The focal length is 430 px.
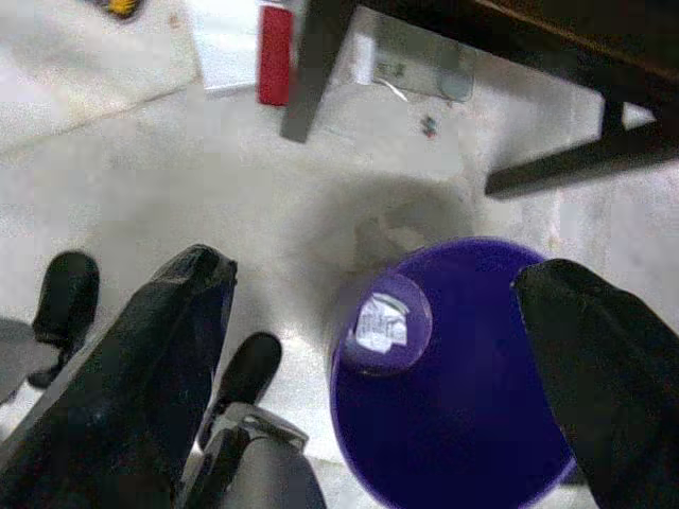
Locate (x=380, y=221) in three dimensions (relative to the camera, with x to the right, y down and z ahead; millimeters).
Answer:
(70, -47, 667)

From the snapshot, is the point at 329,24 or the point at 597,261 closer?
the point at 329,24

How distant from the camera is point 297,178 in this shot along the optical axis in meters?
0.640

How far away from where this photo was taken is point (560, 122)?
714mm

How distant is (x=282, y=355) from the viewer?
64.7 centimetres

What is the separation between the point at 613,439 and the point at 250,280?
58.9cm

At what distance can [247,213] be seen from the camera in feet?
2.070

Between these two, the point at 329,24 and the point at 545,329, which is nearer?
the point at 545,329

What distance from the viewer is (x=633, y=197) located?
0.754 meters

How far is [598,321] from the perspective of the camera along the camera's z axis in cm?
7.2

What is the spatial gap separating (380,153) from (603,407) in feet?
2.025

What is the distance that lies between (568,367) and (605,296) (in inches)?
0.64

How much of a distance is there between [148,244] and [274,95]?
281 millimetres

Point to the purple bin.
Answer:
(456, 372)

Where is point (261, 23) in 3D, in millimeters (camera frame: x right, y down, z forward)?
(-104, -321, 597)

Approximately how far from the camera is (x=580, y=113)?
0.720 meters

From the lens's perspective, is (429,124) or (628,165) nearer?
(628,165)

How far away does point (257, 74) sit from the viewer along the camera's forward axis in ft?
2.013
